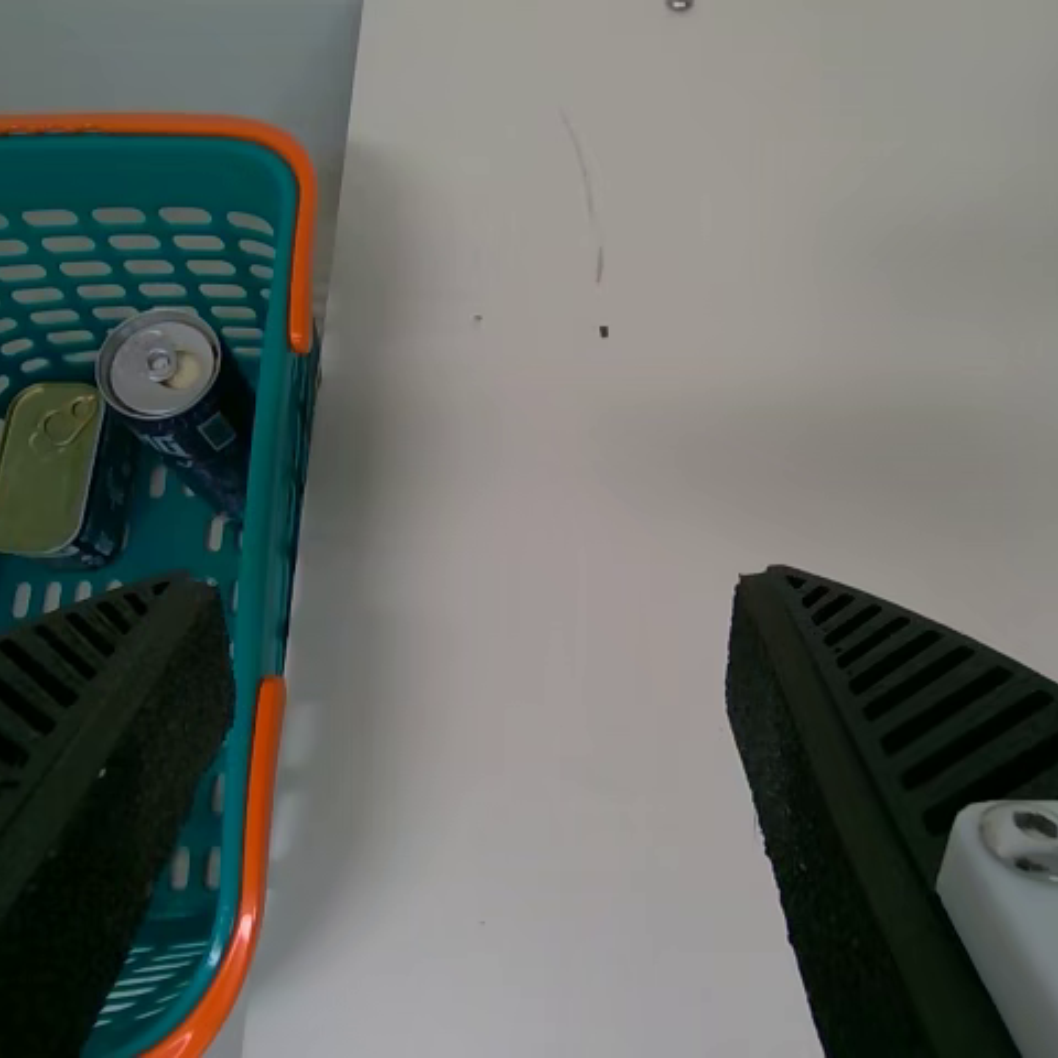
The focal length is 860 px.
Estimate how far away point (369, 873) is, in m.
0.317
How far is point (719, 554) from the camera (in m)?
0.358
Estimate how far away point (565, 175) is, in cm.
42.1
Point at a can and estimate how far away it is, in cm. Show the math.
Pixel: (168, 375)
Edge pixels: (153, 447), (235, 364)
Size in pixels = sqrt((235 - 153)**2 + (447 - 364)**2) = 117 px
Physical size ~ 5.2 cm
Depth = focal length * physical size / size in pixels = 860 * 5.2 / 117 = 38.2 cm
